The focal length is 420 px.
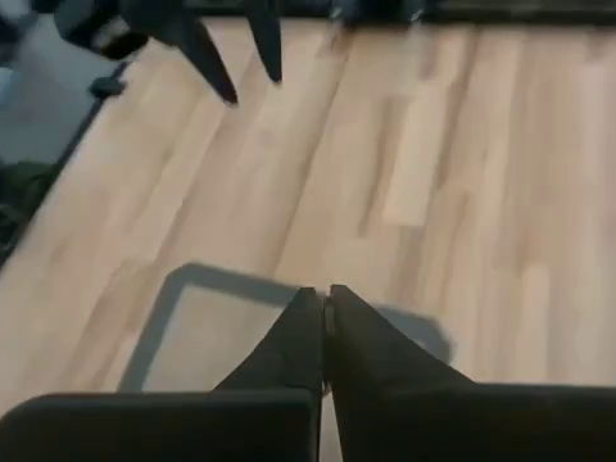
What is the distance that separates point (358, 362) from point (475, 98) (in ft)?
1.653

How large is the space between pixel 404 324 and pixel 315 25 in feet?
1.465

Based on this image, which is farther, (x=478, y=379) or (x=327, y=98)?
(x=327, y=98)

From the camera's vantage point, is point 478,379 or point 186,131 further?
point 186,131

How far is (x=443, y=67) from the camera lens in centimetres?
53.1

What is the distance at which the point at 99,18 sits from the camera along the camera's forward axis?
0.766 feet

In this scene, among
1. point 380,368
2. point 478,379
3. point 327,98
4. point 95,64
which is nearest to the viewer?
point 380,368

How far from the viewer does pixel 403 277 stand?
41.3 centimetres

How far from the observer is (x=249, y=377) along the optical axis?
0.199 ft

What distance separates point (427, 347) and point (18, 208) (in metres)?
0.498

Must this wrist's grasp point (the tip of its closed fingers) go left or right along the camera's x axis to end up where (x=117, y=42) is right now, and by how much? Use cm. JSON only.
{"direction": "left", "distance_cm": 12.8}

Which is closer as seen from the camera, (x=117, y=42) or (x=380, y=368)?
(x=380, y=368)

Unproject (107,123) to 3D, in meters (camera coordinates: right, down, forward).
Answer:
(-0.285, -0.152, 0.573)

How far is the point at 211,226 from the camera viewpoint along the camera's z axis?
46.9cm

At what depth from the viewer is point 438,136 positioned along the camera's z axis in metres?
0.484

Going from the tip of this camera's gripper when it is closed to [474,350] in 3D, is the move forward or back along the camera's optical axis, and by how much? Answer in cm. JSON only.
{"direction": "forward", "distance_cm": 26.4}

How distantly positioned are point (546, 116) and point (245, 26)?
0.428 m

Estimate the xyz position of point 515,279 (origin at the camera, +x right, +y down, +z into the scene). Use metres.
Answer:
(0.192, 0.045, 0.398)

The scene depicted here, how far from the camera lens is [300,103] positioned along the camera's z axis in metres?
0.537

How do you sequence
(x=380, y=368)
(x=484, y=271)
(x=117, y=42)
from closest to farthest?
(x=380, y=368)
(x=117, y=42)
(x=484, y=271)

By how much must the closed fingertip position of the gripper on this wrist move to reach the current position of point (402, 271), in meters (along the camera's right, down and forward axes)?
(0.088, 0.021, 0.306)

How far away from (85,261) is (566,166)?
53.8 cm

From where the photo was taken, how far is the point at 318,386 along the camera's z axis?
0.207 feet

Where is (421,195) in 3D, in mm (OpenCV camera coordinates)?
(120, -37, 452)

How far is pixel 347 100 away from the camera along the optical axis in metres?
0.528

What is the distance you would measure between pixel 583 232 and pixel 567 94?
0.176 m

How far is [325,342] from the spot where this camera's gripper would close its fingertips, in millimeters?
25
